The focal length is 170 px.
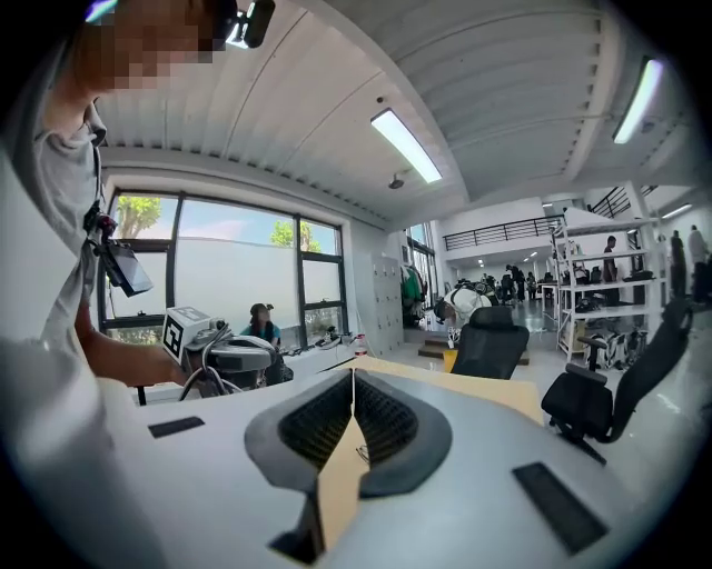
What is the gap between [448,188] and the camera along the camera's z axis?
7.911ft

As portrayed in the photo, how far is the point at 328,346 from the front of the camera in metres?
2.483

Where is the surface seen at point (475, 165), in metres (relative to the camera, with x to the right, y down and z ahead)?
(1.703, -1.745, 1.771)

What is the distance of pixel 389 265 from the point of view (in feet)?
10.048

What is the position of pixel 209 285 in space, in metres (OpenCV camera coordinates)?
(-1.744, -0.034, 1.652)

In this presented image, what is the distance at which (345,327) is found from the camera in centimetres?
313.6

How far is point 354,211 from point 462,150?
199.8cm

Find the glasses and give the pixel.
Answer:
(364,452)

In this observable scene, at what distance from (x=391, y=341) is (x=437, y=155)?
3003mm

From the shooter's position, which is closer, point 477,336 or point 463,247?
point 477,336

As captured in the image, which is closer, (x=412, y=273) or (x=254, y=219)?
(x=254, y=219)

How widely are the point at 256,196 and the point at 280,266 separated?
3.376 feet

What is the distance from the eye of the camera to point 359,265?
113.17 inches

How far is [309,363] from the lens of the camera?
2203 millimetres

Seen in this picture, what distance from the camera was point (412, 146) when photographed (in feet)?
4.087

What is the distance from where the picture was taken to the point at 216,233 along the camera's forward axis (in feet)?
5.619

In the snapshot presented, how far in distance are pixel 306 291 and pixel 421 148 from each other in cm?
240.9

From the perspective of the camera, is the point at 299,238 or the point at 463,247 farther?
the point at 463,247
